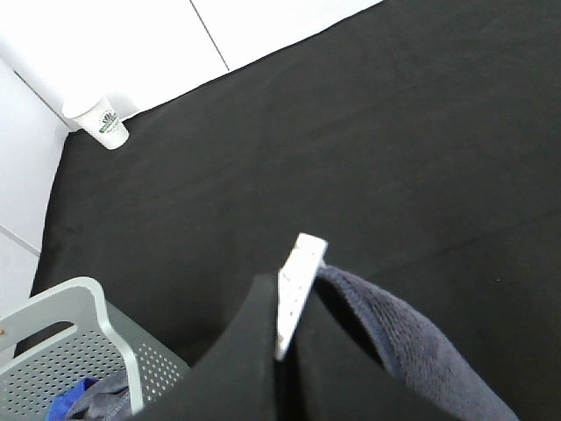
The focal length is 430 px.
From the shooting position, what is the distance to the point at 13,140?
811mm

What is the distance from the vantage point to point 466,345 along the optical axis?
43.4 centimetres

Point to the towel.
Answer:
[412, 342]

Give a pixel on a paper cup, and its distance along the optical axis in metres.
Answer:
[101,123], 0.883 metres

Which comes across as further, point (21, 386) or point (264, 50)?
point (264, 50)

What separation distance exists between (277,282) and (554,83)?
0.640 m

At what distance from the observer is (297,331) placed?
3.48 inches

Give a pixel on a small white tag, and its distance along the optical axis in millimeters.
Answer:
(298, 281), 101 millimeters

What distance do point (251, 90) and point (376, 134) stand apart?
12.62 inches

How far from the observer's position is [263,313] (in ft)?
0.305

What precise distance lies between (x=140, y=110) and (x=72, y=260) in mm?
404

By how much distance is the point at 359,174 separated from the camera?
0.627m

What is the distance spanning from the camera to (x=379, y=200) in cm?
58.6

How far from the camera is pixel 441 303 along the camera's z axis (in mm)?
469

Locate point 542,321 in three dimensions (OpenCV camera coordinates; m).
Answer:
(0.254, 0.126, 0.422)

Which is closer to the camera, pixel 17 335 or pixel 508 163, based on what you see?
pixel 17 335

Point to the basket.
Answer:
(79,351)

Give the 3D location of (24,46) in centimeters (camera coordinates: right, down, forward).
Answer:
(-50.8, -28.9, 87.4)

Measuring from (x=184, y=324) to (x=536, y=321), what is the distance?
410 millimetres

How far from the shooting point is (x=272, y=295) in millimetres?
102

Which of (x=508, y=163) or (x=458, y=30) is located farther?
(x=458, y=30)
